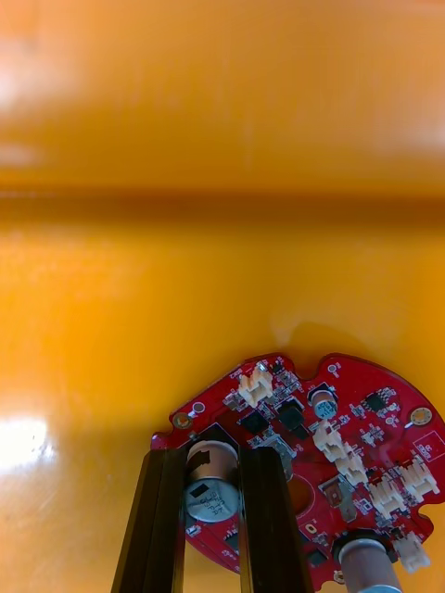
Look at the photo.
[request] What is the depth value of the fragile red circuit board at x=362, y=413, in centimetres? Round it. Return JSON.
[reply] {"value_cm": 11}
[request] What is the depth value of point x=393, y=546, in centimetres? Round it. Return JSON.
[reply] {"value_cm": 12}
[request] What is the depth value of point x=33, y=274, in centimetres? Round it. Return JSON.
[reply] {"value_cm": 10}
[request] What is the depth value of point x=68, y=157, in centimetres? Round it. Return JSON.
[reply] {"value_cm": 10}
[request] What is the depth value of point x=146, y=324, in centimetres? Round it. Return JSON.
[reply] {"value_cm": 11}
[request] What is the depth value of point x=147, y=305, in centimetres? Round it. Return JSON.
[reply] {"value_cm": 10}
